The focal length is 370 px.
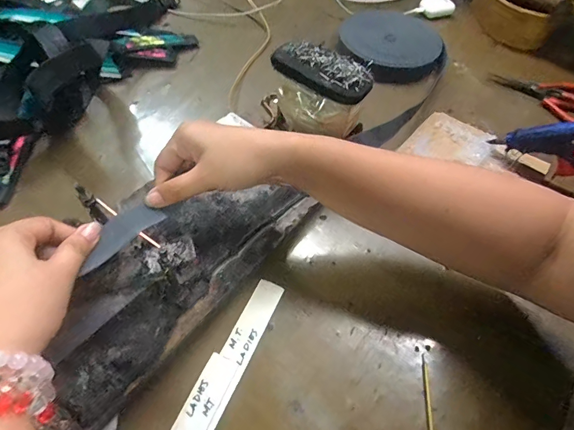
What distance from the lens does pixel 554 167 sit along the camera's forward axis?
0.448 m

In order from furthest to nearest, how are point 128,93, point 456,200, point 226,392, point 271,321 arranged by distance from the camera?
point 128,93 > point 271,321 > point 226,392 > point 456,200

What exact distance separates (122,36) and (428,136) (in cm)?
45.9

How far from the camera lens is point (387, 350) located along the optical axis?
327 millimetres

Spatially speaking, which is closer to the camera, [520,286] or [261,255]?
[520,286]

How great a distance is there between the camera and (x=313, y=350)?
32.6 centimetres

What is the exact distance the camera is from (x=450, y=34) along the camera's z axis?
698 millimetres

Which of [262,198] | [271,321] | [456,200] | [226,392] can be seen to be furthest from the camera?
[262,198]

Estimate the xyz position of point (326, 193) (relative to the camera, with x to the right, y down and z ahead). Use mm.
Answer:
(32, -18, 299)

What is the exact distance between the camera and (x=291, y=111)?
0.386 m

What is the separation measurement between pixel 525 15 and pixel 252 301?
0.632m

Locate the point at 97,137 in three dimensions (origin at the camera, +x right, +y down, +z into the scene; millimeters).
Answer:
(-234, -96, 456)

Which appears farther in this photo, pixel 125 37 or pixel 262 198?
pixel 125 37

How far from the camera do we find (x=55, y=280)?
0.220m

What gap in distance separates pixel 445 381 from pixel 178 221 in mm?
279

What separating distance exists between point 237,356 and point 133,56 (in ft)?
1.487

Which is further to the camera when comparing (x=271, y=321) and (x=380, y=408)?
(x=271, y=321)

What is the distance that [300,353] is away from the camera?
0.324 m

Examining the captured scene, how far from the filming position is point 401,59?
55.9 centimetres

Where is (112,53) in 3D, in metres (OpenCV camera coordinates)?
(-0.245, -0.227, 0.518)

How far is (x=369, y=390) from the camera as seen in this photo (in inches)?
12.17

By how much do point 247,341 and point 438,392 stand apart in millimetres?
166

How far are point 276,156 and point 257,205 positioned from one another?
0.352 ft
